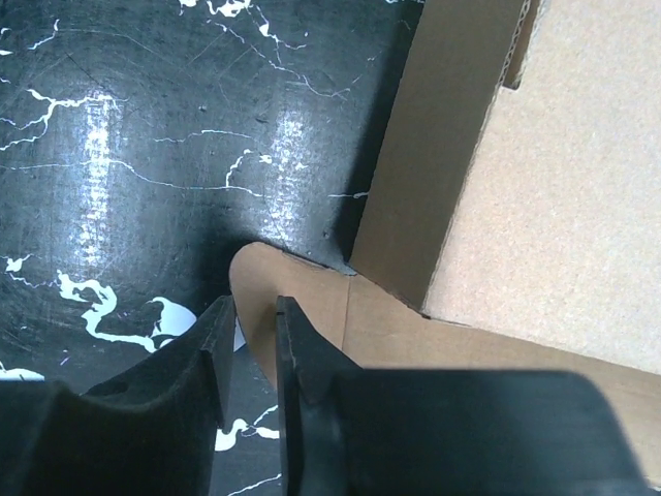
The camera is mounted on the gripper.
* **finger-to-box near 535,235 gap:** 3.4 inches
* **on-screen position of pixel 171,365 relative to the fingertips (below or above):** below
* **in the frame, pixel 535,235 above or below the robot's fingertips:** above
